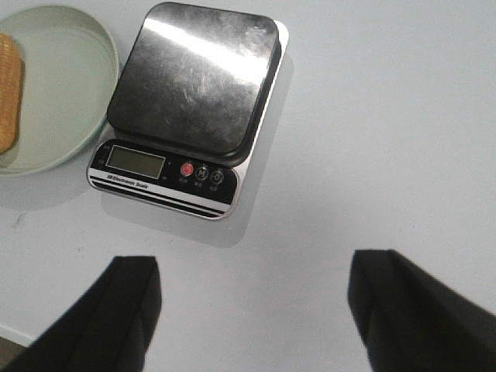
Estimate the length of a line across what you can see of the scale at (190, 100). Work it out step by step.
True span ≈ 14.2 cm
Edges: (117, 82), (259, 127)
Span in pixels = √((259 − 117)² + (127 − 82)²) = 149 px
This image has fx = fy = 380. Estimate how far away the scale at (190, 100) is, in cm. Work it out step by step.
Distance = focal length × true span ÷ span in pixels = 380 × 14.2 ÷ 149 = 36.2 cm
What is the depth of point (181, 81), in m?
0.353
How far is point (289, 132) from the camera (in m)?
0.363
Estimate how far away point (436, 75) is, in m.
0.360
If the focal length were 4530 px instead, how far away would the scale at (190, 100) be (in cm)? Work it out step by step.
Distance = focal length × true span ÷ span in pixels = 4530 × 14.2 ÷ 149 = 431.7 cm
